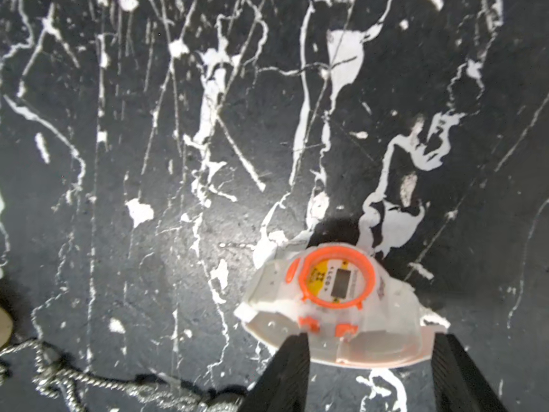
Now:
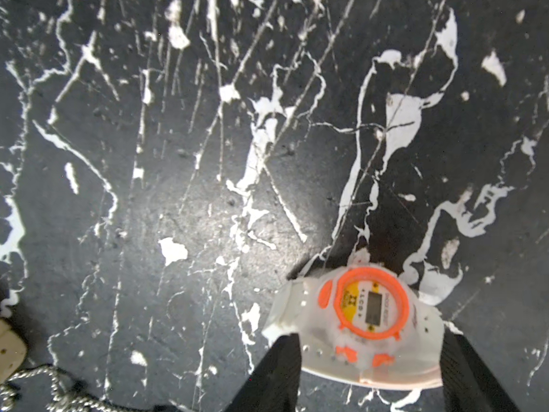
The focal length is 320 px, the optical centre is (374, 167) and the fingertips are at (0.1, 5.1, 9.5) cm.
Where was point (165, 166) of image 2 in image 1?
[125, 127]
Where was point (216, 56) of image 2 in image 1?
[163, 14]
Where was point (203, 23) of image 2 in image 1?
out of view
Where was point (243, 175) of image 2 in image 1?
[199, 129]
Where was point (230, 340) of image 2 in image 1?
[201, 300]
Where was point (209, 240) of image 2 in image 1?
[172, 198]
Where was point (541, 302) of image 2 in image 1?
[509, 234]
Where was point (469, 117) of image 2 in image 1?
[411, 45]
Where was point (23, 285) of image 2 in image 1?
[6, 258]
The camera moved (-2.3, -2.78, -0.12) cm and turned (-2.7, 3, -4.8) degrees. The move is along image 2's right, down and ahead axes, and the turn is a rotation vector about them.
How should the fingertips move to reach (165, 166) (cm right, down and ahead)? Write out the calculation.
In image 1: (125, 127)
Lens distortion: small
Without the rotation = (125, 127) rotated by (2.7, -3, 4.8) degrees = (100, 87)
Shift in y = 87 - 166 = -79 px
Pixels from centre = 87 - 167 = -80 px
Depth = (focal length * move down - pixels from centre * move ahead) / shift = (320 * (-2.78) - (-80) * (-0.12)) / (-79) = (-889.6 - 9.6) / (-79) = -899.2 / (-79) = 11.4 cm
Right of the camera = (x - centre x) * depth / focal length = (165 - 374) * 11.4 / 320 = -7.4 cm
Down from the camera = (y - centre y) * depth / focal length = (166 - 167) * 11.4 / 320 = 0.0 cm
Offset = (right, down, depth) - fingertips = (-7.4, 0.0, 11.4) - (0.1, 5.1, 9.5) = (-7.5, -5.1, 1.9) cm
Between the fingers? no
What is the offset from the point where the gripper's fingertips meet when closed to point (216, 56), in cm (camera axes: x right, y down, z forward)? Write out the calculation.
In image 1: (163, 14)
Lens distortion: small
Without the rotation = (163, 14) rotated by (2.7, -3, 4.8) degrees = (147, -30)
Shift in y = -30 - 56 = -86 px
Pixels from centre = -30 - 167 = -197 px
Depth = (focal length * move down - pixels from centre * move ahead) / shift = (320 * (-2.78) - (-197) * (-0.12)) / (-86) = (-889.6 - 23.64) / (-86) = -913.24 / (-86) = 10.6 cm
Right of the camera ~ -5.2 cm
Down from the camera ~ -3.4 cm
Offset = (right, down, depth) - fingertips = (-5.2, -3.4, 10.6) - (0.1, 5.1, 9.5) = (-5.3, -8.5, 1.1) cm
Between the fingers? no
